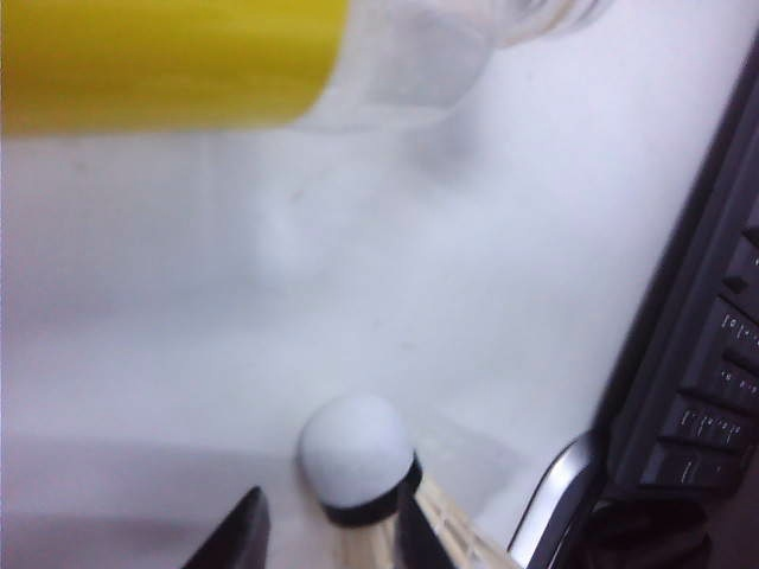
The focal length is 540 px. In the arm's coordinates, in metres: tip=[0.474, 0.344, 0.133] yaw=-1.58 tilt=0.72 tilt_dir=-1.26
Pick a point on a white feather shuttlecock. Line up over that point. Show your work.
White feather shuttlecock: pixel (357, 449)
Spot straight below the gripper: (241, 397)
Gap right in the picture ≈ 0.024 m
Gap up in the picture ≈ -0.019 m
Picture right, in the arm's axes = (cos(yaw), sin(yaw)) = (cos(-1.58), sin(-1.58)) = (-0.009, -1.000)
Picture up, in the arm's axes = (-sin(yaw), cos(yaw)) = (1.000, -0.009)
Move = gap right · picture right + gap up · picture up = 0.024 · (-0.009, -1.000) + (-0.019) · (1.000, -0.009) = (-0.019, -0.024) m
New position = tip + move = (0.474, 0.344) + (-0.019, -0.024) = (0.455, 0.320) m
Length of the move = √((-0.019)² + (-0.024)²) = 0.031 m
Lined up to begin with (within 0.02 m)? 0.031 ≥ 0.02, so no
